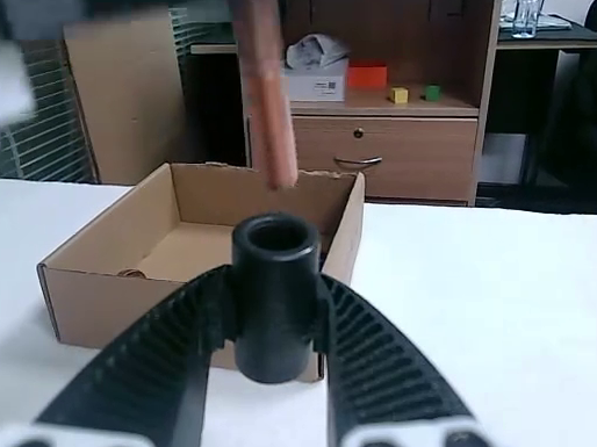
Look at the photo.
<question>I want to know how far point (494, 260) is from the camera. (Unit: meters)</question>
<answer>roughly 0.37m</answer>
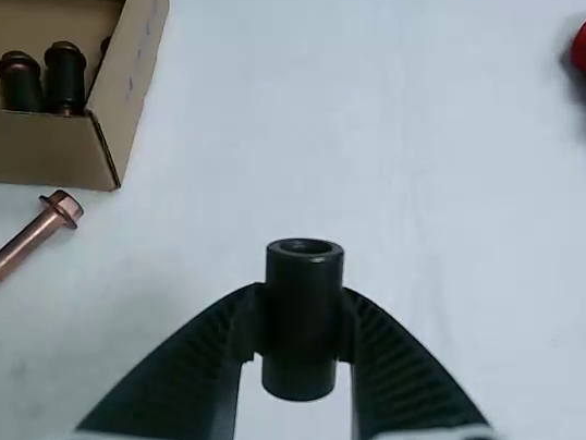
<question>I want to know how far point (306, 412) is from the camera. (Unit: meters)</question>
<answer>roughly 0.20m</answer>
